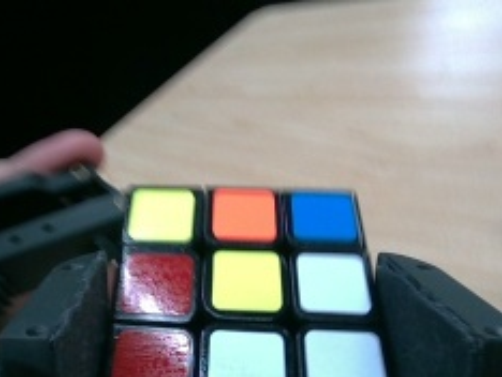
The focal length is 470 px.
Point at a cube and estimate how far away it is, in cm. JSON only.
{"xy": [245, 283], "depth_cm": 9.4}
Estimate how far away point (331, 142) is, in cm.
35.1
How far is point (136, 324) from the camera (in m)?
0.090
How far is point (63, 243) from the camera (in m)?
0.136
